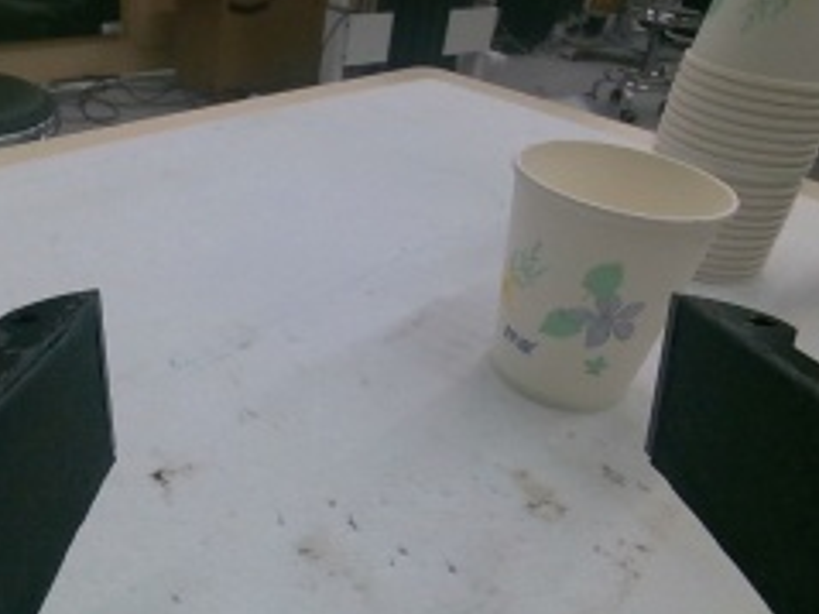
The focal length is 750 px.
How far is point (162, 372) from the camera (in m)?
0.268
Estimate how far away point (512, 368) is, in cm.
28.0
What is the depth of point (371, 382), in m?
0.276
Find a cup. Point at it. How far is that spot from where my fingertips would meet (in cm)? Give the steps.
Where the fingertips would meet: pixel (379, 378), depth: about 11.4 cm
Cup: pixel (621, 214), depth: about 22.7 cm
Forward = object depth - fingertip depth = 22.7 - 11.4 = 11.3 cm
Right of the fingertips: about 8.4 cm
Down from the fingertips: about -4.3 cm
Distance = sqrt(forward^2 + right^2 + down^2) = sqrt(11.3^2 + 8.4^2 + (-4.3)^2) = 14.7 cm
